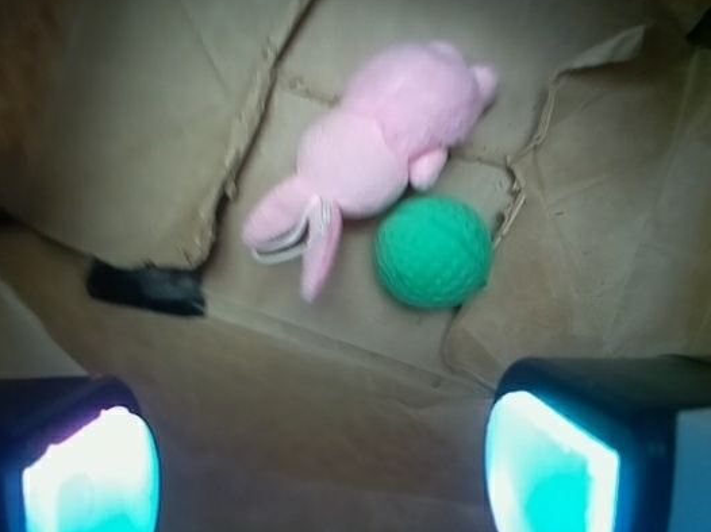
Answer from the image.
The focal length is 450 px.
The range from the camera to the pink plush bunny is 5.4 inches.
Side to side, the width of the green ball is about 1.5 inches.
When the green ball and the brown paper bag are compared by camera distance, the farther is the brown paper bag.
